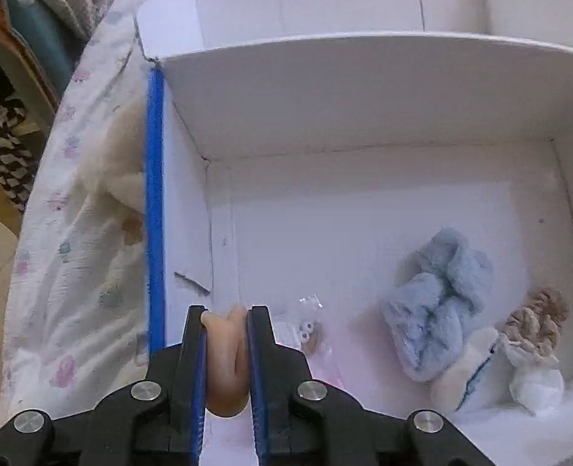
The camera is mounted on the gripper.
Seen from the camera, point (191, 452) lies at a depth of 6.3 cm.
The z-distance from the camera to point (466, 325) is 23.1 cm.
From the lens, point (310, 155) is about 30.1 cm away.
